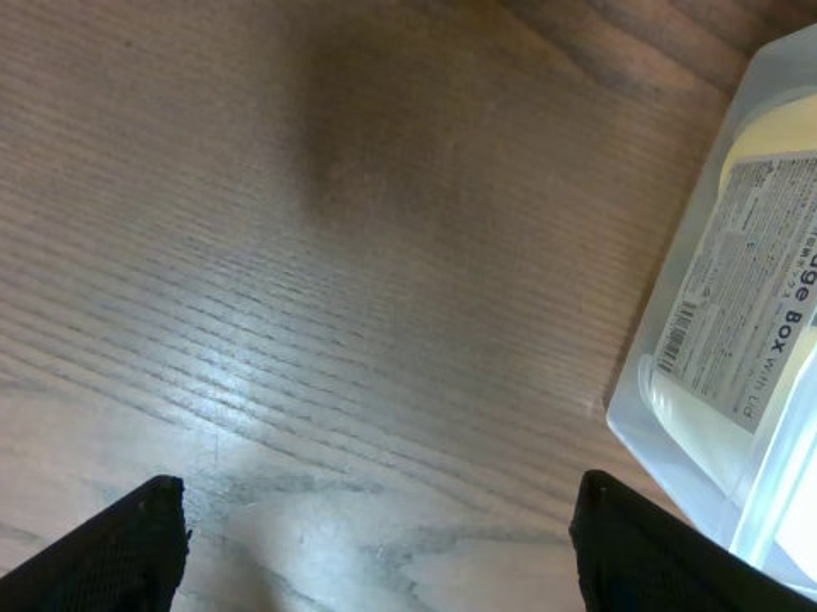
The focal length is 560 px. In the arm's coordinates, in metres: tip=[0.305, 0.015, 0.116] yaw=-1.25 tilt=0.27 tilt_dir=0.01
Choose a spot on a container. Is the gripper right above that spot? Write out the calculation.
Container: at (759, 422)
Going straight down, the gripper lands at: (340, 330)
Offset right in the picture ≈ 0.108 m
Offset up in the picture ≈ -0.005 m
Picture right, in the arm's axes = (cos(yaw), sin(yaw)) = (cos(-1.25), sin(-1.25)) = (0.315, -0.949)
Picture up, in the arm's axes = (-sin(yaw), cos(yaw)) = (0.949, 0.315)
Move = offset right · picture right + offset up · picture up = 0.108 · (0.315, -0.949) + (-0.005) · (0.949, 0.315) = (0.029, -0.104) m
Goal = tip + move = (0.305, 0.015) + (0.029, -0.104) = (0.334, -0.089) m
Length of the move = √(0.029² + (-0.104)²) = 0.108 m
Lined up (within 0.02 m)? 0.108 ≥ 0.02, so no
